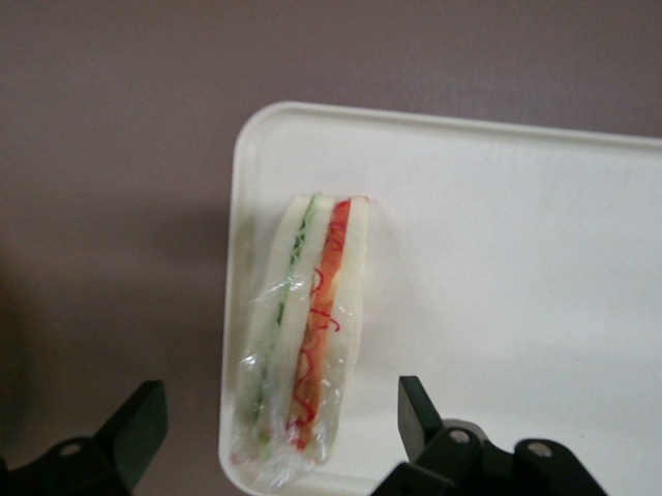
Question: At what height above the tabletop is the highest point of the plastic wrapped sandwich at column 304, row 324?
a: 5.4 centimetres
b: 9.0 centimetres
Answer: b

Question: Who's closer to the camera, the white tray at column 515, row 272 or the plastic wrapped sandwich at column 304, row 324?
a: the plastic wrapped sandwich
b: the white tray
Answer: a

